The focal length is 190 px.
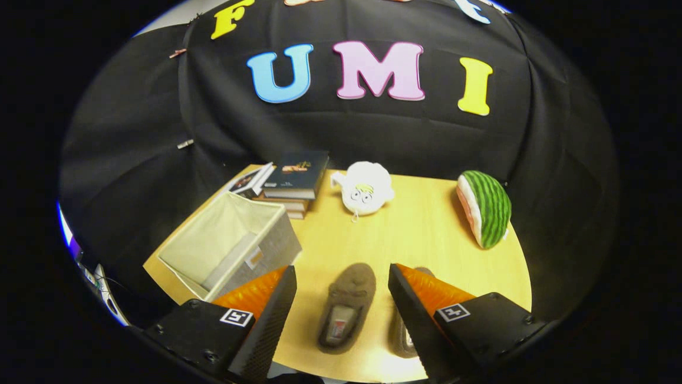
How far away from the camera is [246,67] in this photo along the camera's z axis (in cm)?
64.4

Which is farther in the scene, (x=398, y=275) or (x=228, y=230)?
(x=228, y=230)

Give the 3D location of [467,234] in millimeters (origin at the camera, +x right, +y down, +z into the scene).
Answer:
(366, 141, 462)

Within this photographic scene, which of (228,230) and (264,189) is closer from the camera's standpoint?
(228,230)

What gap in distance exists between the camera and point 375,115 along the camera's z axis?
2.423 feet

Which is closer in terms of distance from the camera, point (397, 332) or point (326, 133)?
point (397, 332)

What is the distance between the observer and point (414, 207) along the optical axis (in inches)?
23.30

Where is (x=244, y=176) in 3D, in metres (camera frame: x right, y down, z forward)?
(-0.387, -0.070, 0.707)

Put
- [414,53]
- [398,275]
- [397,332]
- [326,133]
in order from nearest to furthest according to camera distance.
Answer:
[398,275] < [397,332] < [414,53] < [326,133]

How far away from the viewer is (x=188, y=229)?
0.34 m

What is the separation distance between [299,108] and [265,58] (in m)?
0.34

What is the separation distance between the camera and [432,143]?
0.77 m

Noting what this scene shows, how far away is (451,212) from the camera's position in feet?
1.81

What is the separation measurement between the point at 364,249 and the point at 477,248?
318mm

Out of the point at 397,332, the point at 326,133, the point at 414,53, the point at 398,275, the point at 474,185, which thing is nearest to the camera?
the point at 398,275

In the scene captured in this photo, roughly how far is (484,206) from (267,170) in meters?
0.69

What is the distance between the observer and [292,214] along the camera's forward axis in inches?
22.74

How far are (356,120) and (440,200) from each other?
0.50 m

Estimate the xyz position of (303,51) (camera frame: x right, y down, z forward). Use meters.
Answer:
(-0.158, -0.670, 0.583)

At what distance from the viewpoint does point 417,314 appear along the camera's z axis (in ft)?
0.26

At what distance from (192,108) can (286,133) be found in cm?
64.4

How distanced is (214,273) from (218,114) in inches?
34.86

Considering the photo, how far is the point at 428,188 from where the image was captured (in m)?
0.68
